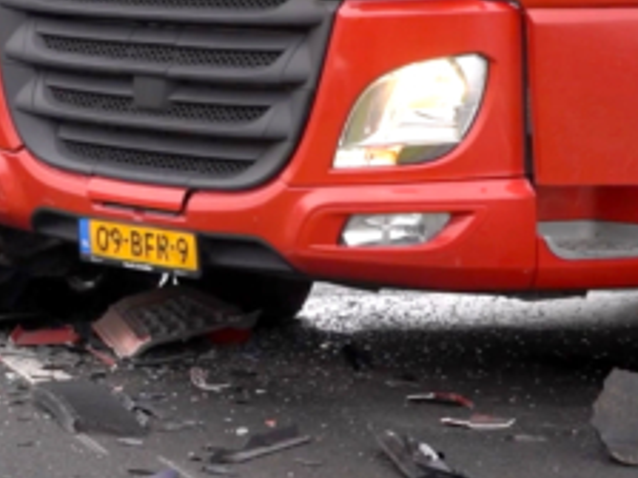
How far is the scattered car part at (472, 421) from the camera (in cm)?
626.2
